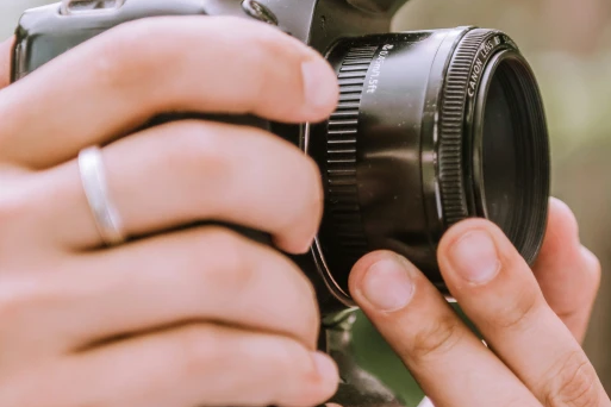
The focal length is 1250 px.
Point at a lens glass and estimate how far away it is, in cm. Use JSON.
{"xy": [511, 154], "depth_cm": 34.7}
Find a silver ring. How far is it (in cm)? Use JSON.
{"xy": [100, 196], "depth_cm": 24.8}
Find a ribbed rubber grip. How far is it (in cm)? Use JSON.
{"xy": [347, 156], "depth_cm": 30.5}
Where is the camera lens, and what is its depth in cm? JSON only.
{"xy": [429, 149], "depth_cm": 29.7}
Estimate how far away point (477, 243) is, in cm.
29.2
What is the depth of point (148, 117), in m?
0.258
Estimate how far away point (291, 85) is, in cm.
26.3
